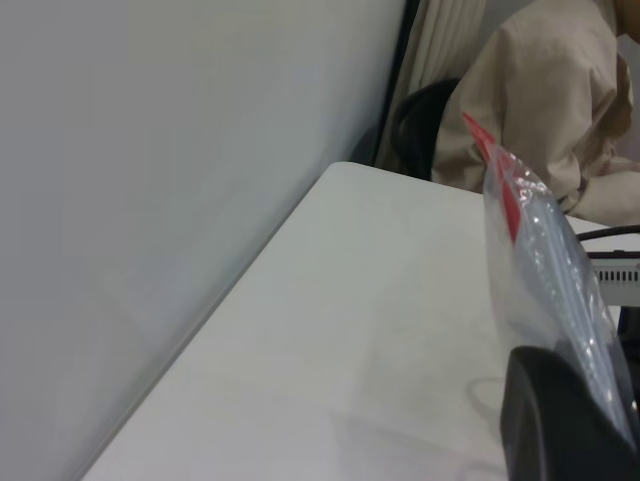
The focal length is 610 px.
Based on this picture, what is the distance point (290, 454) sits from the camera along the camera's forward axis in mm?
392

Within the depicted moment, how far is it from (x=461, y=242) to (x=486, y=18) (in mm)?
546

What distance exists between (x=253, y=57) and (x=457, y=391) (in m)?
0.30

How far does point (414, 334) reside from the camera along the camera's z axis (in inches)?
20.51

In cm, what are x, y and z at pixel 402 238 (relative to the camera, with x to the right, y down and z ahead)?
(8.9, -0.2, 66.6)

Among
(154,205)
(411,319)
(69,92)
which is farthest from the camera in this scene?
(411,319)

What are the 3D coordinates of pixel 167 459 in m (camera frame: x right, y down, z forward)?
(-0.092, 0.132, 0.373)

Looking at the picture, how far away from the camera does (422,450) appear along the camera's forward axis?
0.42 m

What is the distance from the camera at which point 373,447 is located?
1.348ft

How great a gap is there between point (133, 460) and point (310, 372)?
0.14 m

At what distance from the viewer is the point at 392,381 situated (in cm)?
46.7

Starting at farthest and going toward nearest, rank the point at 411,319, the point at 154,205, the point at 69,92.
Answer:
the point at 411,319 > the point at 154,205 > the point at 69,92

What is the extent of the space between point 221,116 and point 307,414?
22.4 cm

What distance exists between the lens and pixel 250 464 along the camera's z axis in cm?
38.0

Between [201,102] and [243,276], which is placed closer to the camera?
[201,102]

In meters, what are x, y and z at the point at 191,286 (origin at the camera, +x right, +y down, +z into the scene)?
(-0.101, 0.036, 0.483)

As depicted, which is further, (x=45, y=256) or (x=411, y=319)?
(x=411, y=319)

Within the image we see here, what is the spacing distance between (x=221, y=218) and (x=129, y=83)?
0.18 m

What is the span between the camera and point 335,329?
513 millimetres

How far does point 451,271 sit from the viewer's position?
24.27 inches

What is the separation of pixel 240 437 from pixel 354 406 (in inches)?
3.42

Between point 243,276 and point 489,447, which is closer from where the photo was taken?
point 489,447

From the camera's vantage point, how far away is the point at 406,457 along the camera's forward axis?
408mm
